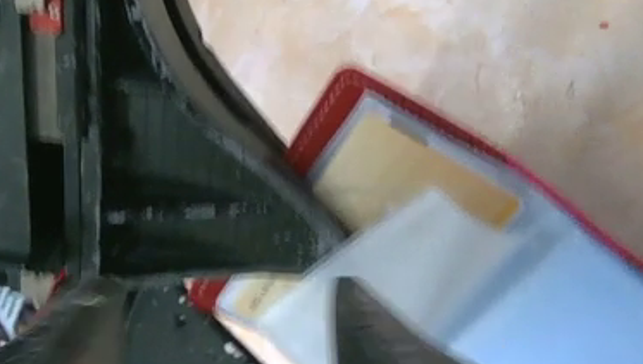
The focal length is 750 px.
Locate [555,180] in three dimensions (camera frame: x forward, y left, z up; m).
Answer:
(0.290, -0.087, 0.001)

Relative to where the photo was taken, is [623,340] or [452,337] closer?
[623,340]

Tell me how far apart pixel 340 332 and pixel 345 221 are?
0.098m

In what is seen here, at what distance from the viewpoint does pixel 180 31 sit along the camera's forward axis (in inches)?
8.10

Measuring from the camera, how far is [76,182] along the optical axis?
7.59 inches

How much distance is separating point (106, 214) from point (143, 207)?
12 mm

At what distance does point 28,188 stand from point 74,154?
1.5cm

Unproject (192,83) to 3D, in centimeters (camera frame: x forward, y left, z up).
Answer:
(19.4, 3.4, 2.6)

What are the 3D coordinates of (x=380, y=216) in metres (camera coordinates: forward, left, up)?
(0.230, -0.017, -0.010)

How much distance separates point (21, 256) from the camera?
0.191 m

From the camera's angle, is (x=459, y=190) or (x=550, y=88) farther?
(x=550, y=88)

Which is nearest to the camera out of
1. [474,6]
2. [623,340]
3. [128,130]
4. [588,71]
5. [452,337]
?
[128,130]

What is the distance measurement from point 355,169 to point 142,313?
249 millimetres

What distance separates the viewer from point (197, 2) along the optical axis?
0.432m

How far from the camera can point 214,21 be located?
0.420 meters

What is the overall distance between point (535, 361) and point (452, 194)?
0.183 ft

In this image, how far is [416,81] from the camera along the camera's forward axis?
0.333 metres

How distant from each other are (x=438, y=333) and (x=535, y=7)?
13.8cm

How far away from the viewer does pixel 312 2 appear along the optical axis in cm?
37.5

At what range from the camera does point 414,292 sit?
0.789 ft

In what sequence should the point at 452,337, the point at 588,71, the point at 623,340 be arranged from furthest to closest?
1. the point at 588,71
2. the point at 452,337
3. the point at 623,340

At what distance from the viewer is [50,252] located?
0.199 m

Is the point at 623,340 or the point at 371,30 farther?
the point at 371,30
